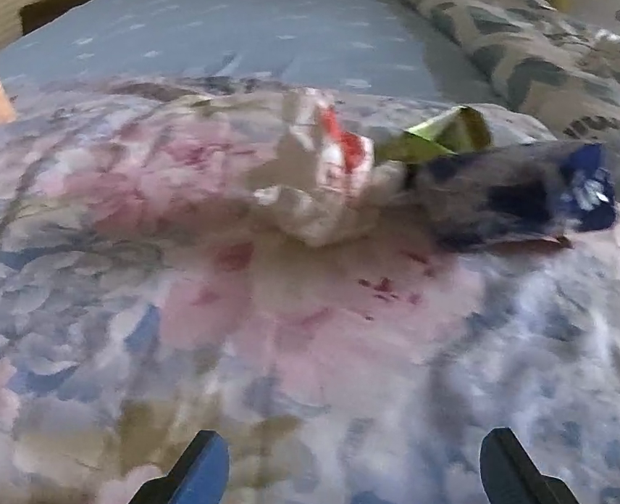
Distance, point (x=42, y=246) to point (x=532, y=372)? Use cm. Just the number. 25.9
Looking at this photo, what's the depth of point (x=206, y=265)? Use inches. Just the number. 8.4
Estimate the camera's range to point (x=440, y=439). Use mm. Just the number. 149
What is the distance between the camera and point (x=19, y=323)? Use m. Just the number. 0.179
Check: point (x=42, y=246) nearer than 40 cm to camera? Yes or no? Yes.
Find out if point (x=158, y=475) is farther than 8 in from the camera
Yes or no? No.
